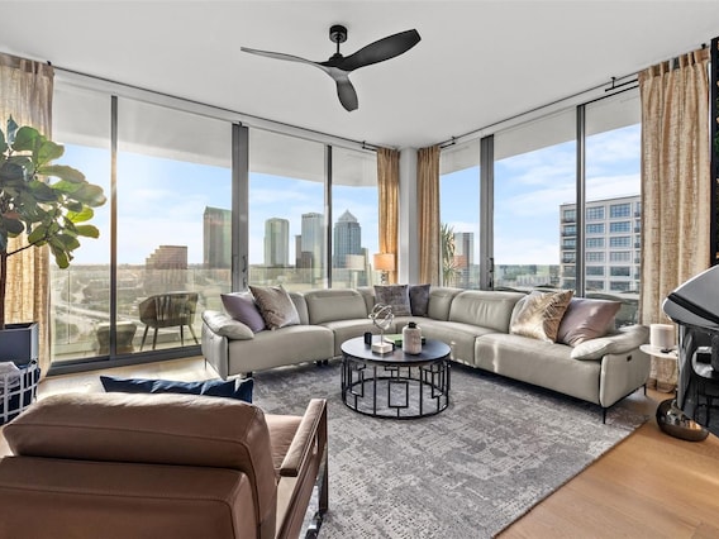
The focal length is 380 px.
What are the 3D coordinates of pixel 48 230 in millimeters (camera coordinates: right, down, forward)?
(-2387, -297, 3024)

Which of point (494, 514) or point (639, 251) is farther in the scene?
point (639, 251)

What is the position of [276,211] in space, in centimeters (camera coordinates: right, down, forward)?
(-107, -75, 500)

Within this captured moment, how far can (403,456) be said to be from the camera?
7.14 ft

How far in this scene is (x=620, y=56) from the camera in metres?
3.15

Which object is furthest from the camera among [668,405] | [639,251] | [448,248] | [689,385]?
[448,248]

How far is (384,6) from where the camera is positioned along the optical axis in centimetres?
258

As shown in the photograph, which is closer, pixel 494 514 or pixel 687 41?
pixel 494 514

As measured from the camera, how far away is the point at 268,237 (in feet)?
16.2

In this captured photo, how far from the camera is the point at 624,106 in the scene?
3.64 m

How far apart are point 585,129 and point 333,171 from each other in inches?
125

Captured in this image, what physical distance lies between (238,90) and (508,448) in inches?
156

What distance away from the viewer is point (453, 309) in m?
4.54

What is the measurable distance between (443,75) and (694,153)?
7.19 feet

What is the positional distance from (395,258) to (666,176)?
3.55 meters

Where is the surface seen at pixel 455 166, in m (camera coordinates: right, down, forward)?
(1.41, -1.52, 5.57)

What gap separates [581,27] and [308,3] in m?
1.99

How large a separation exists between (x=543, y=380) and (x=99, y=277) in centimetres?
427

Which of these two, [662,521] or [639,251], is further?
[639,251]

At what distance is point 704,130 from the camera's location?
297cm

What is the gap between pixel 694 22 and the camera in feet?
8.77

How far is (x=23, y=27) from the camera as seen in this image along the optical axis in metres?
2.95

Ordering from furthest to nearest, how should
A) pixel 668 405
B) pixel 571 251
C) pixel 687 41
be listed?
pixel 571 251
pixel 687 41
pixel 668 405
